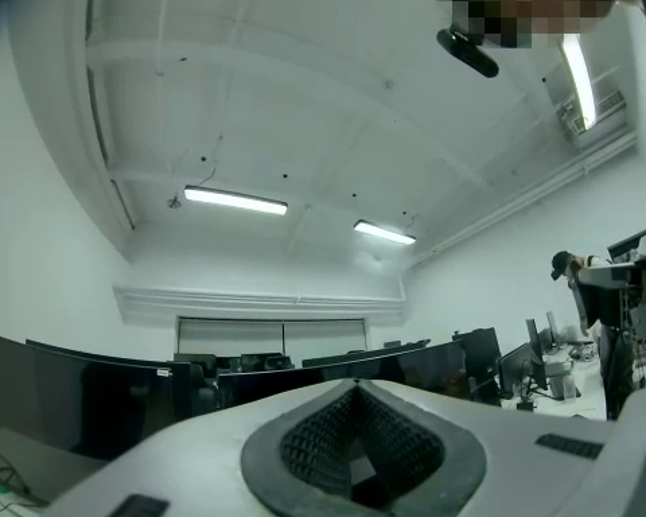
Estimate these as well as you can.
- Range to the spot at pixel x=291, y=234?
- 3.89 meters.
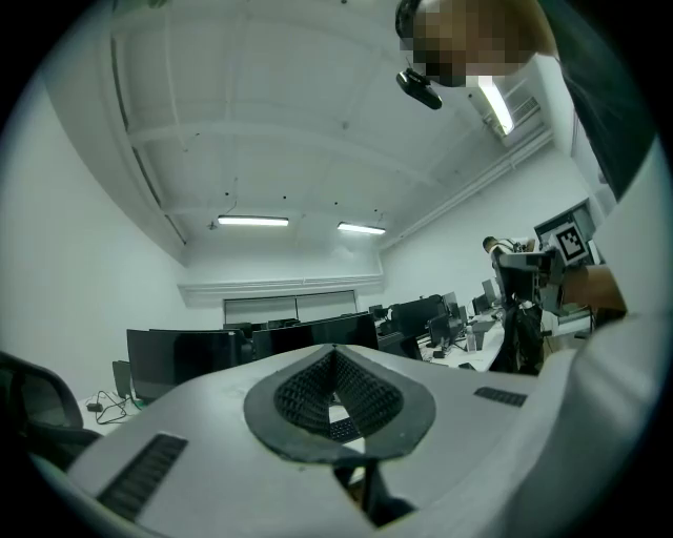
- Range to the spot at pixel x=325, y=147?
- 2.07 meters.
